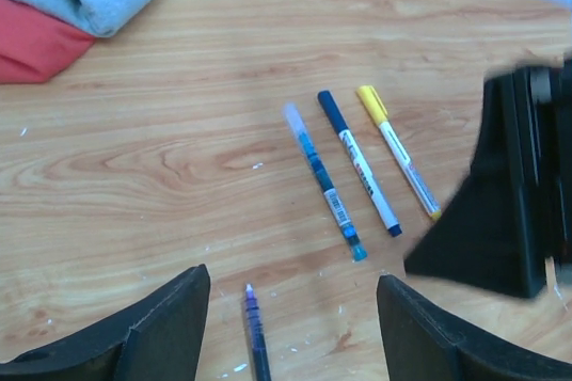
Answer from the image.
Input: Which way is the yellow-ended pen located at x=366, y=92 from the fingertips, left or right, and how far? A rough figure will do. Say it as you would aloud.
Output: Six centimetres right
Input: How far are the gripper fingertips from the blue pen located at x=290, y=113? A rough figure will do. Say it as you would aloud.
Output: Twenty-four centimetres
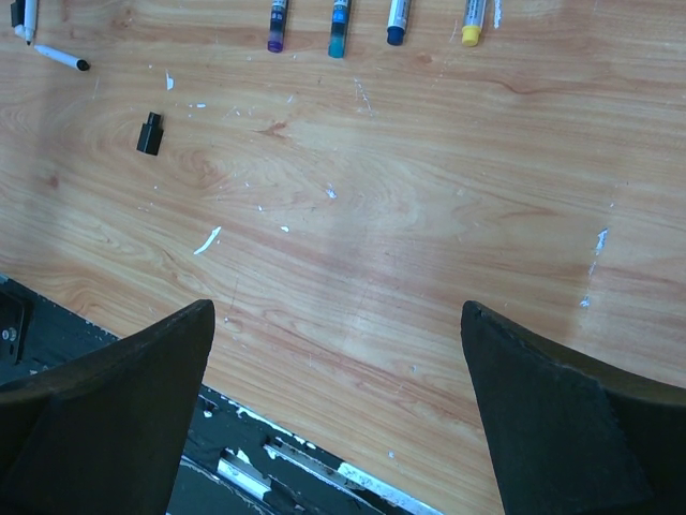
Input: Which way is the purple pen located at x=274, y=38 from the fingertips, left or right, and how far? A rough figure will do. Say it as you would aloud.
Output: Four centimetres left
Input: How far are the gripper fingertips from the white pen located at x=72, y=61? A rough figure will do. Say it as you would aloud.
Output: Thirty-nine centimetres
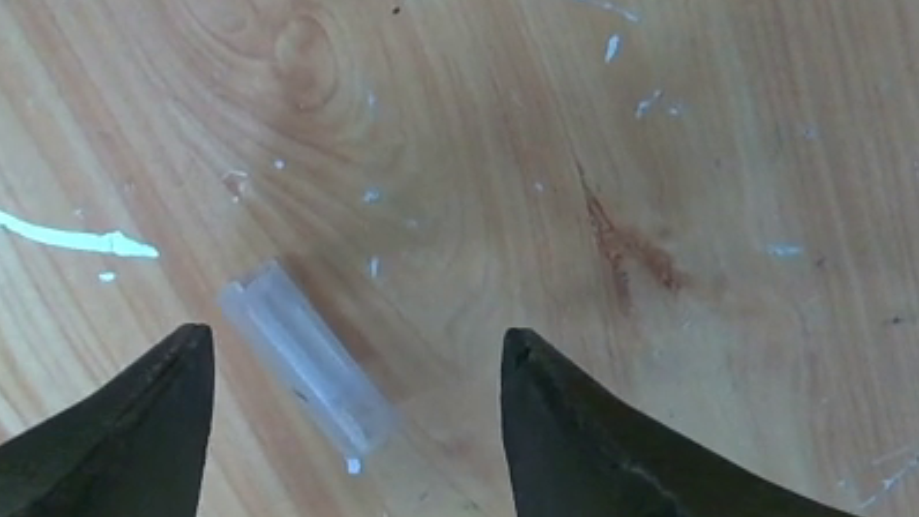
Input: Which way is the small translucent pen cap located at x=264, y=303 from the fingertips, left or right, and how far? A rough figure will do. Say it as you would aloud.
Output: One centimetre left
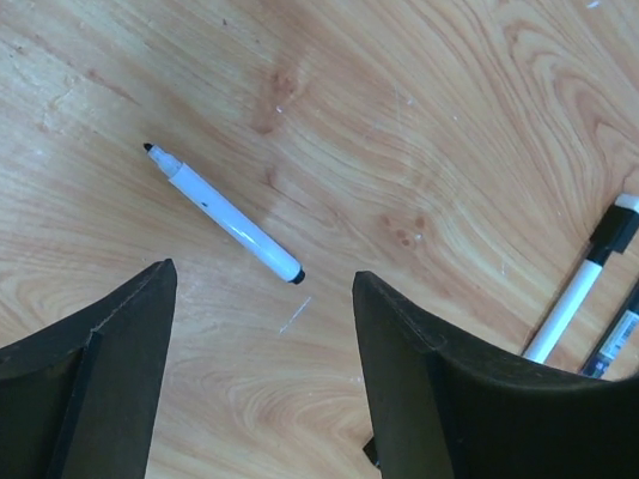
Input: Which way is the white pen located at x=183, y=179 from the fingertips, left or right, and how far? A rough figure will do. Say it as you would aloud.
Output: Three centimetres left
